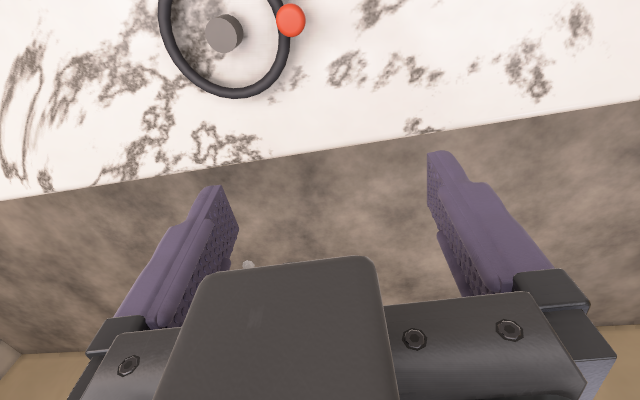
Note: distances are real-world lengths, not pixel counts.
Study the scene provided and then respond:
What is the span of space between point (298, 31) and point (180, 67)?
114 millimetres

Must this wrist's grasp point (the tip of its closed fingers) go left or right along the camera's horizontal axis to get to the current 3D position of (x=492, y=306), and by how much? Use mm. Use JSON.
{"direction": "right", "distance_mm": 33}

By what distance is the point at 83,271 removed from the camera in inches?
68.76

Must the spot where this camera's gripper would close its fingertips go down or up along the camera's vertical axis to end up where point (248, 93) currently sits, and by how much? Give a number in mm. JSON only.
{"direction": "up", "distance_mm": 93}

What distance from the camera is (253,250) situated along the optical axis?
1.553 meters

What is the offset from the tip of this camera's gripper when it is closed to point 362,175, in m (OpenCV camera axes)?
(0.161, -0.091, 1.103)

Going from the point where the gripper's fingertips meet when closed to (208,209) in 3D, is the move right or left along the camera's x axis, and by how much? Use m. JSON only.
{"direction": "left", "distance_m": 0.050}

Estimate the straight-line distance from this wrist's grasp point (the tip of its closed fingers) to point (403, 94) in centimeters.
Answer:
18.7

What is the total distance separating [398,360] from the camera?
0.062 m

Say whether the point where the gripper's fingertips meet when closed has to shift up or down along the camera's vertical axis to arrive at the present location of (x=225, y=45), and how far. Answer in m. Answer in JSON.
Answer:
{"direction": "up", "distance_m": 0.123}

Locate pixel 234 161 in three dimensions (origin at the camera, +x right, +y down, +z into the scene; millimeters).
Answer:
(-94, -42, 360)

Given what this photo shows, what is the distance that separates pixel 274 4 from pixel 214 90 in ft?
0.298

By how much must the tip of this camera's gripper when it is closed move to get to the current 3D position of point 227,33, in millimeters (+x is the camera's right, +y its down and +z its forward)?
(-77, -130, 104)

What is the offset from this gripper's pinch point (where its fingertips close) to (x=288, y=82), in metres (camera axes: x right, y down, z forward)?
(-0.032, -0.105, 0.145)

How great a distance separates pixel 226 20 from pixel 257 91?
0.195 feet

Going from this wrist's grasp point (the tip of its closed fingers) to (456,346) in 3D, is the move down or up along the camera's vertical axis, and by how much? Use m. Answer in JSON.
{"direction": "down", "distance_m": 0.031}

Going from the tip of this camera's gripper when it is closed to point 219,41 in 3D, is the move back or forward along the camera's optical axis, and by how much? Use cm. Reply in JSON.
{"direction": "forward", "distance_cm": 10.8}

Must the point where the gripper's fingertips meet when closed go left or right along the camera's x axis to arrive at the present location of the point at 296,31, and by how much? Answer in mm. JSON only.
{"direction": "left", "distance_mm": 20}

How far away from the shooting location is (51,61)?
1.011 feet

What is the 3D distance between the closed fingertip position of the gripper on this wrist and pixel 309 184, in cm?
114.9
